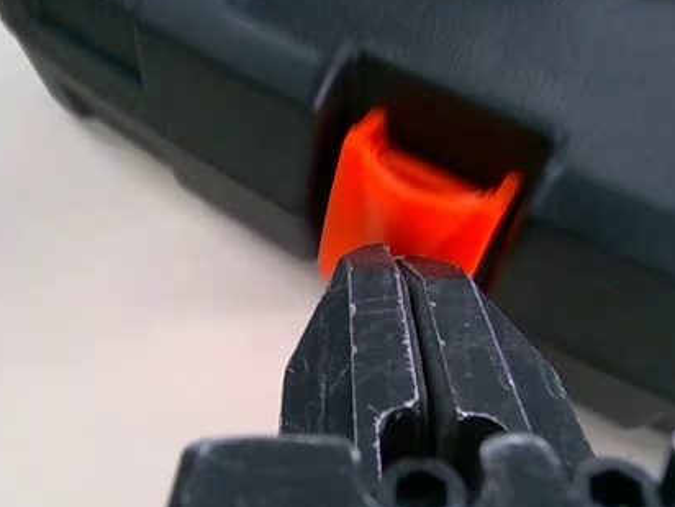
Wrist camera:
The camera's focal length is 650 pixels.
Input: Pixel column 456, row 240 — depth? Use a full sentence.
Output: Pixel column 456, row 240 lies at roughly 3.9 inches from the camera.
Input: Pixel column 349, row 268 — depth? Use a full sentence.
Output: Pixel column 349, row 268 lies at roughly 3.7 inches from the camera.
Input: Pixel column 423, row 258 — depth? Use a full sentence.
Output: Pixel column 423, row 258 lies at roughly 4.0 inches from the camera.
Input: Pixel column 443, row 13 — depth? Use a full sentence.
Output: Pixel column 443, row 13 lies at roughly 4.2 inches from the camera.
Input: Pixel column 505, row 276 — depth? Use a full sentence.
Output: Pixel column 505, row 276 lies at roughly 4.3 inches from the camera.
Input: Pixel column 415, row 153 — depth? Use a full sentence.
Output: Pixel column 415, row 153 lies at roughly 4.2 inches from the camera.
